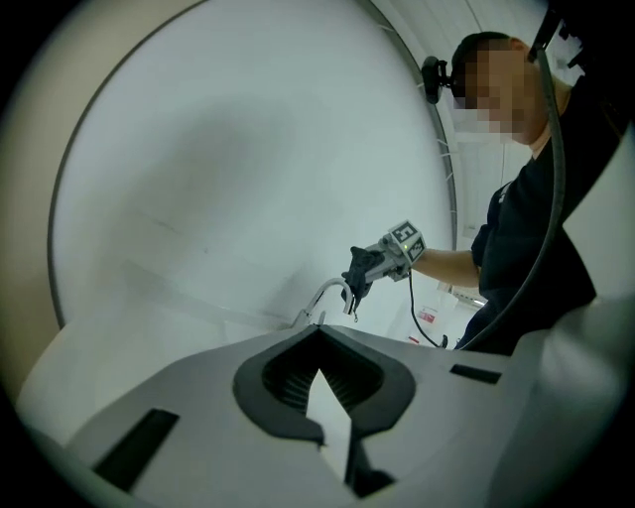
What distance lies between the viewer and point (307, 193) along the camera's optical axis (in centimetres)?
44.1

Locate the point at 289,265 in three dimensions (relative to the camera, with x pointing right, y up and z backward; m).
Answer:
(-0.091, -0.040, -0.462)

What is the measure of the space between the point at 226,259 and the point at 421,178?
1277mm

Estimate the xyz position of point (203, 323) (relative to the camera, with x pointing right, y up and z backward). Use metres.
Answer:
(-0.285, -0.179, -0.300)

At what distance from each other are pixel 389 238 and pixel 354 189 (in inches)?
10.72

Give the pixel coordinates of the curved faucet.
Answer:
(334, 281)

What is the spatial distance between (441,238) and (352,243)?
1.576m

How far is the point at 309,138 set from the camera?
0.397 metres

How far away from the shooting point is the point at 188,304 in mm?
292

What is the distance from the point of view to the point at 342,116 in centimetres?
44.1

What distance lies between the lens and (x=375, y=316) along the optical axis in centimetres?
84.3

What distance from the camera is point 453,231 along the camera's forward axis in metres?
2.027

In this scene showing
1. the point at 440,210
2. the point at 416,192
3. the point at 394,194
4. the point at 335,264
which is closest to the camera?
the point at 335,264

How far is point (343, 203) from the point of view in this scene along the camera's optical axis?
20.93 inches

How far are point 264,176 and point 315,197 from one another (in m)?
0.169

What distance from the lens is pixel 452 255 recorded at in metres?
0.347

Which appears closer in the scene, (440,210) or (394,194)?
(394,194)
